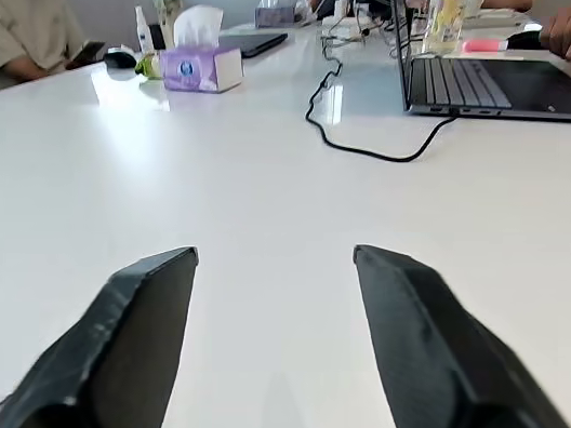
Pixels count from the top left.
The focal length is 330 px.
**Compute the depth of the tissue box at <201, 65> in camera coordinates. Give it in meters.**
Close to 0.593 m.

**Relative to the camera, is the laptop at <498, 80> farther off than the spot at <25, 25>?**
no

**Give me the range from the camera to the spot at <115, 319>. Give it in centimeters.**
Roughly 6.0 cm from the viewpoint.

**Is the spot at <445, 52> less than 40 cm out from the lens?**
no

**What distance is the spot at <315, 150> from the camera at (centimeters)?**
I'd estimate 38.3 cm.

